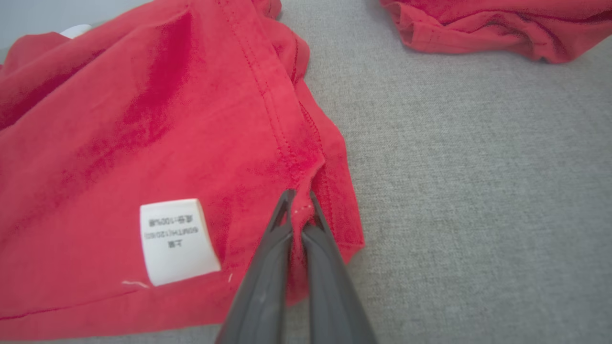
**Which is closest to the camera between the spot at pixel [560, 29] and the spot at pixel [343, 208]?**
The spot at pixel [343, 208].

**Which is closest to the camera between the spot at pixel [174, 146] and the spot at pixel [146, 283]?**
The spot at pixel [146, 283].

**Which is closest to the camera between the spot at pixel [493, 318] and the spot at pixel [40, 233]?**
The spot at pixel [493, 318].

**Could you tell me how far apart the spot at pixel [174, 146] and the spot at pixel [560, 29] really are? A rough figure will do. Say it as you would aloud.**
Two hundred twenty millimetres.

